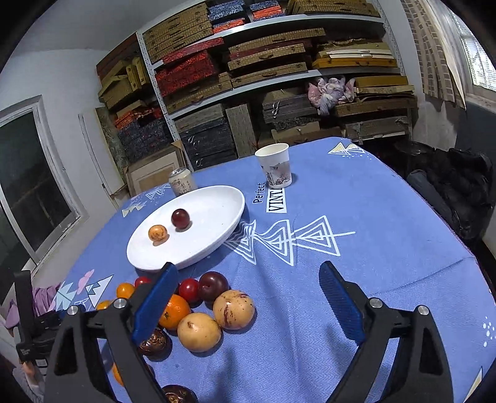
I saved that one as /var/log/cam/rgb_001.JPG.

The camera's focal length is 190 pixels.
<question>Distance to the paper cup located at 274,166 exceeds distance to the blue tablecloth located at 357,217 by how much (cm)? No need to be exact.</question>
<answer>12 cm.</answer>
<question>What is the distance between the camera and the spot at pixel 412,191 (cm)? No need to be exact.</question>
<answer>25 cm.</answer>
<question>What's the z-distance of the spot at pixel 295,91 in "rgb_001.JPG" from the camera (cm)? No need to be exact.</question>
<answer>117 cm.</answer>
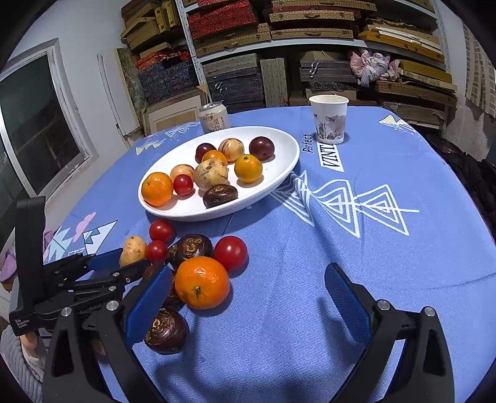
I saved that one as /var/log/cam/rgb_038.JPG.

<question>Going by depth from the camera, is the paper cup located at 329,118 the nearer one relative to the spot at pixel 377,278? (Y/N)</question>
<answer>N.</answer>
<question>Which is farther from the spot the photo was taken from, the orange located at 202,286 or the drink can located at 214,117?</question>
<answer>The drink can.</answer>
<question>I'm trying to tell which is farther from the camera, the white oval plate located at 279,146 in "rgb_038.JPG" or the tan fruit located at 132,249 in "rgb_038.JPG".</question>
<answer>The white oval plate.</answer>
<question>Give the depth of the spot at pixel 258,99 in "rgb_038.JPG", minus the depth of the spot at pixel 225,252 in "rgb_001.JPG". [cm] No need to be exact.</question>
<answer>90 cm.</answer>
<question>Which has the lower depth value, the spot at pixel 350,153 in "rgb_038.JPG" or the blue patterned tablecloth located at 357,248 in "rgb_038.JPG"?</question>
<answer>The blue patterned tablecloth located at 357,248 in "rgb_038.JPG".</answer>
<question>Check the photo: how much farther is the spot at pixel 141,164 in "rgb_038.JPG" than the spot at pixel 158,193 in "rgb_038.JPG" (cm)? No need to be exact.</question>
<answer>21 cm.</answer>
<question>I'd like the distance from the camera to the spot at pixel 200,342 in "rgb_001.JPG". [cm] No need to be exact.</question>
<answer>15 cm.</answer>
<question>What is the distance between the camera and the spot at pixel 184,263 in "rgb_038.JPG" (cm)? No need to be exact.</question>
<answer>14 cm.</answer>
